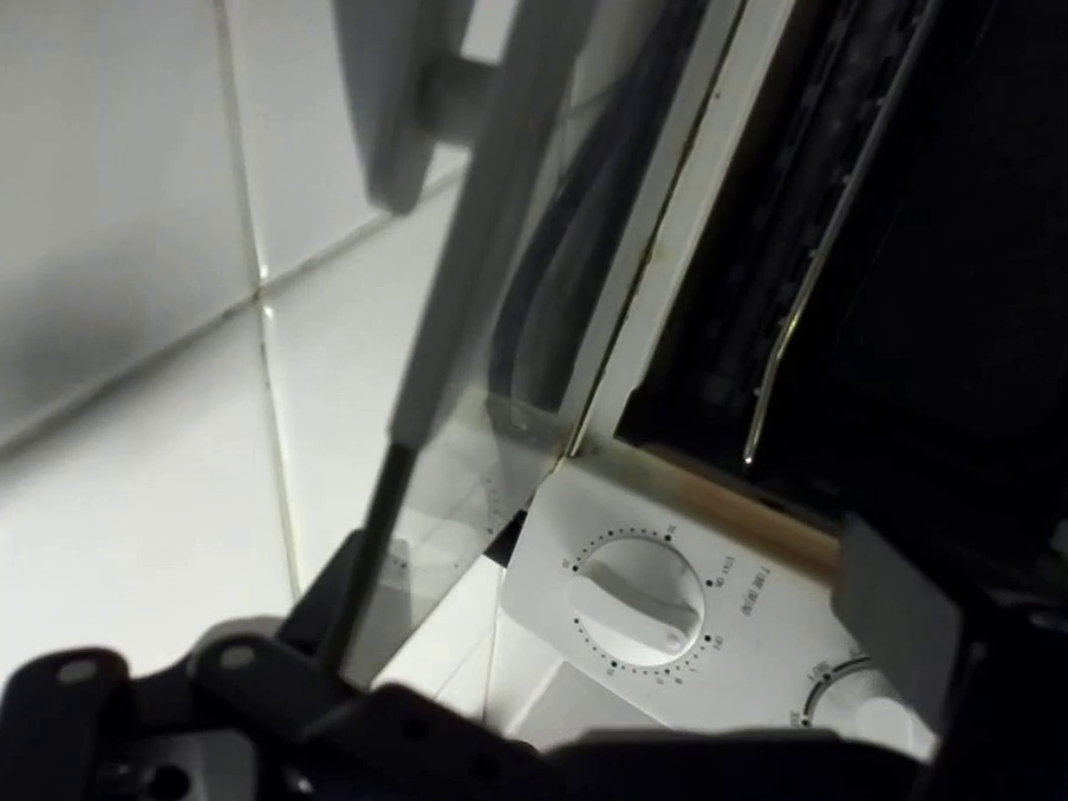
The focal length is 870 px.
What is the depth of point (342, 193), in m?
0.165
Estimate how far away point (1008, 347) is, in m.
0.387
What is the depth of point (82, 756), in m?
0.091
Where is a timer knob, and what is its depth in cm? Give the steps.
Pixel: (636, 588)
Opposite edges: (594, 551), (685, 650)
Apparent span = √((685 − 594)² + (650 − 551)²) = 134 px
Physical span ≈ 4.1 cm
Distance = focal length × physical span ÷ apparent span = 870 × 4.1 ÷ 134 = 26.6 cm
